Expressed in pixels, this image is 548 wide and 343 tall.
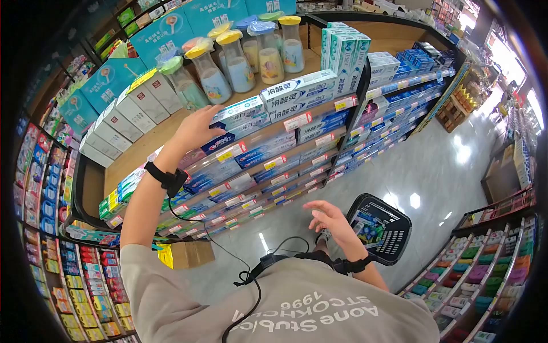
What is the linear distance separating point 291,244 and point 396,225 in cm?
88.5

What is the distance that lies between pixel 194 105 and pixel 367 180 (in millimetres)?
1631

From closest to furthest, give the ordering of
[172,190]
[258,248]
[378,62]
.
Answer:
[172,190], [378,62], [258,248]

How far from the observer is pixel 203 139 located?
37.3 centimetres

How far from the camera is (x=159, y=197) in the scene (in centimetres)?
30.2

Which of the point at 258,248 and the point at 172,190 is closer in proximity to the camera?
the point at 172,190

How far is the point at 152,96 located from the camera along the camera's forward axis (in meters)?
0.458

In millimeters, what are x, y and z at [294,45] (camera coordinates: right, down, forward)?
(46, -453, 496)

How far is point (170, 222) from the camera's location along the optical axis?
0.792 metres

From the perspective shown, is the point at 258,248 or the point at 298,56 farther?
the point at 258,248

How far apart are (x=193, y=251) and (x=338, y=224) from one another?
1.256m

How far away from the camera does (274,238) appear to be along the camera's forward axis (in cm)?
149.4

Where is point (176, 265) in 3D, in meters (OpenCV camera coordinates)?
(-0.780, 0.681, 1.016)

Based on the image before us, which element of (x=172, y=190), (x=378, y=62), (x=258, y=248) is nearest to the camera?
(x=172, y=190)

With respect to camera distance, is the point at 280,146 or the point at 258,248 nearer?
the point at 280,146

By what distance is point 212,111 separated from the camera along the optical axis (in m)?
0.394

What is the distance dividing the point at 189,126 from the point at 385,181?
1817 millimetres

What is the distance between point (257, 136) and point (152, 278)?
482mm

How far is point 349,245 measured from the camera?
0.403 m

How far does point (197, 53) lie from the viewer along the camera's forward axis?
350 millimetres

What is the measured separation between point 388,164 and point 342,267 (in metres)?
1.624

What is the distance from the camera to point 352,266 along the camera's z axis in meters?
0.404

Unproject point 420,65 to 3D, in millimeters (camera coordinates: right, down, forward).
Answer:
(671, -525, 513)
